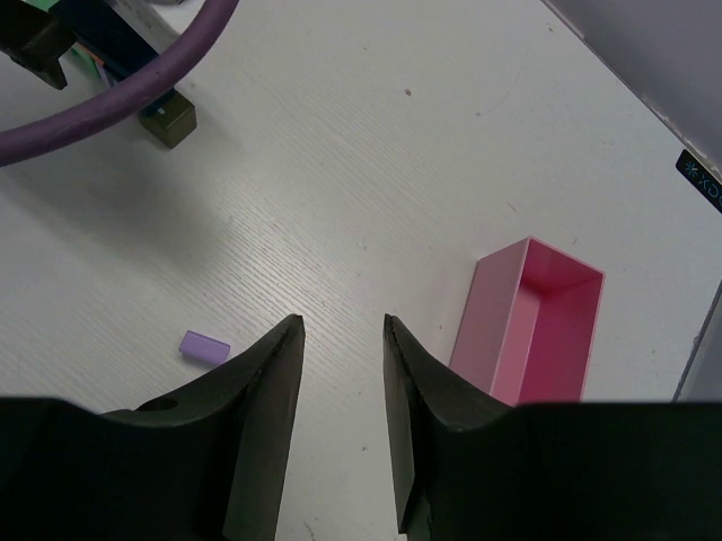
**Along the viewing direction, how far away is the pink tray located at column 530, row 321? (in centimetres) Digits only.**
39.3

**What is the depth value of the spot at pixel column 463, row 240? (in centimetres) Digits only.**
39.3

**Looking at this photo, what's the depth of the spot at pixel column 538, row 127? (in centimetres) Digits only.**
44.6

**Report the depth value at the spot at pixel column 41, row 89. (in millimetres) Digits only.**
315

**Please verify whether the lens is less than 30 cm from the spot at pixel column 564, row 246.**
no

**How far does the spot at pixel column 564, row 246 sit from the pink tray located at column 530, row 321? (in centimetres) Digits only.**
8.9

